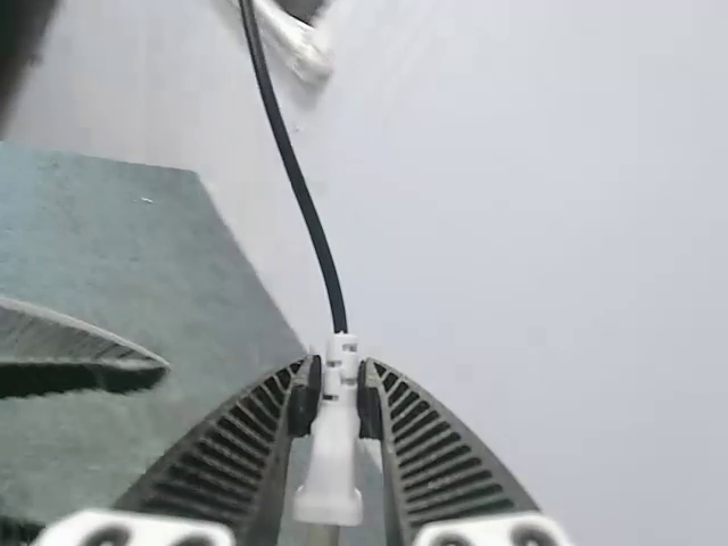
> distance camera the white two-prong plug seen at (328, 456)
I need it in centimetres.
11.6cm, roughly.
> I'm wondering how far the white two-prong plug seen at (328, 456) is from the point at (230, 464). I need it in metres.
It's about 0.035m.
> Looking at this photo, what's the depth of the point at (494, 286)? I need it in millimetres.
Its depth is about 507mm.
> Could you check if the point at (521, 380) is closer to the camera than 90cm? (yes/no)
yes
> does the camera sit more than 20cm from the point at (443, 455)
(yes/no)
no
